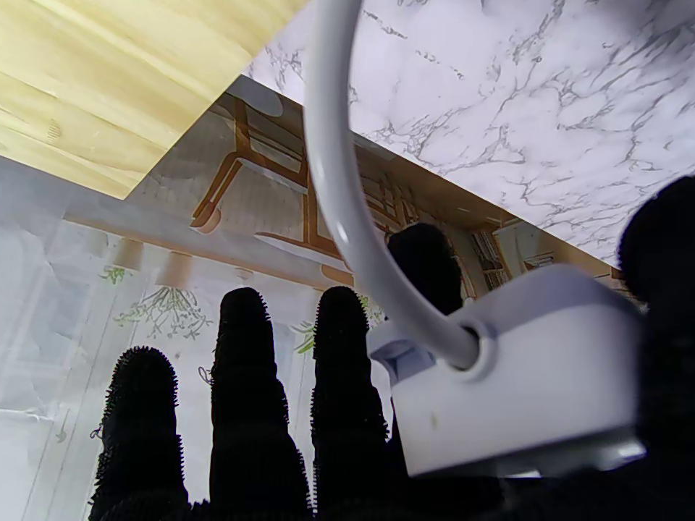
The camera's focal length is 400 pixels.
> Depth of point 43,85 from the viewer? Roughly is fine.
Around 0.18 m.
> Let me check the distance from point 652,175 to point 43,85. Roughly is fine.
Around 0.58 m.
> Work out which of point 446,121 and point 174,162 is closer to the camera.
Point 446,121.
